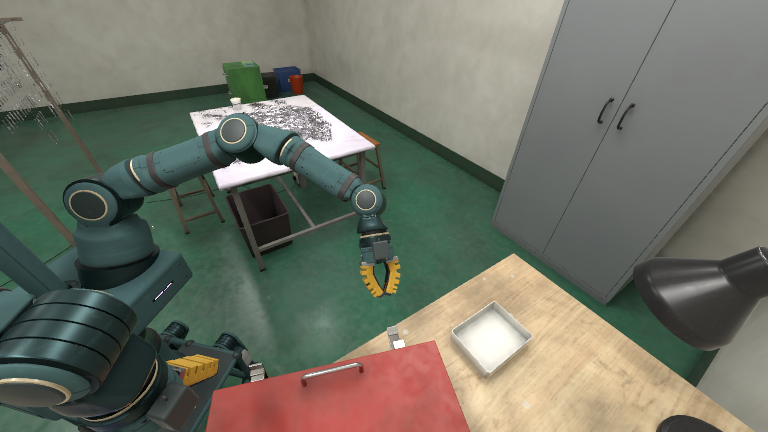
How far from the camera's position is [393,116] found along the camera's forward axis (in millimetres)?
3792

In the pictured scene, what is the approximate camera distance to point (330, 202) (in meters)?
2.568

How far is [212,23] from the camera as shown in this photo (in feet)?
14.203

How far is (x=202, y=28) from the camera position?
429.8cm

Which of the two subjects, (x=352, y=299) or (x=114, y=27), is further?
(x=114, y=27)

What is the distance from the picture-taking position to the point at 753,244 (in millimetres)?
1498

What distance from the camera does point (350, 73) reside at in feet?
14.271

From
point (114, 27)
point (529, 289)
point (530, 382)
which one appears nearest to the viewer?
point (530, 382)

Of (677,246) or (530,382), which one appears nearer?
(530,382)

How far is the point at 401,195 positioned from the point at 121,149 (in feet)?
10.474

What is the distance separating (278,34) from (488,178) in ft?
14.303

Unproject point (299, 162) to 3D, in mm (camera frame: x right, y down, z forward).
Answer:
(-187, -119, 646)

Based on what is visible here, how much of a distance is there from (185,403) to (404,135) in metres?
3.651

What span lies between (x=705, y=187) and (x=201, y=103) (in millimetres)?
5509

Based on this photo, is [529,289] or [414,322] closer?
[414,322]

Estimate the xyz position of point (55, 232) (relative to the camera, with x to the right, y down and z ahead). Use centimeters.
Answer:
(-247.9, 12.5, 220.0)

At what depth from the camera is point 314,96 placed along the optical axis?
15.900 ft

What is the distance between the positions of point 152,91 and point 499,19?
486.6 centimetres

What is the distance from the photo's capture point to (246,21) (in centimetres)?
453.7

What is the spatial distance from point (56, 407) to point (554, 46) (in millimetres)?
2048

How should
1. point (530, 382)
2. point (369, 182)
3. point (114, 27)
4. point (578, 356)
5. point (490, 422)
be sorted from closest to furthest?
point (490, 422) < point (530, 382) < point (578, 356) < point (369, 182) < point (114, 27)

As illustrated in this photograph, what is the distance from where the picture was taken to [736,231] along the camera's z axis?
60.38 inches

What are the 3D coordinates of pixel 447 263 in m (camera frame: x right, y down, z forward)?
(0.445, 0.333, 2.042)
